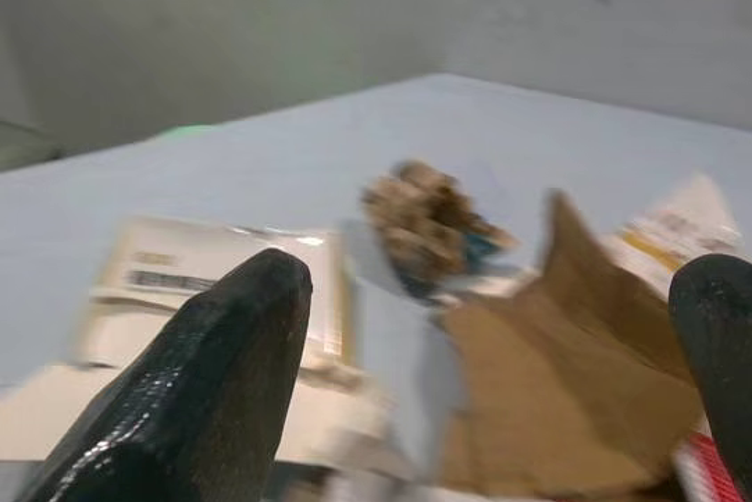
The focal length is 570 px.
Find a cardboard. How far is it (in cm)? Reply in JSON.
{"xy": [585, 403], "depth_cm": 19.6}
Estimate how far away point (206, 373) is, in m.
0.063
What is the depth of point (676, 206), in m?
0.277
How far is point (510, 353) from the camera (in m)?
0.221
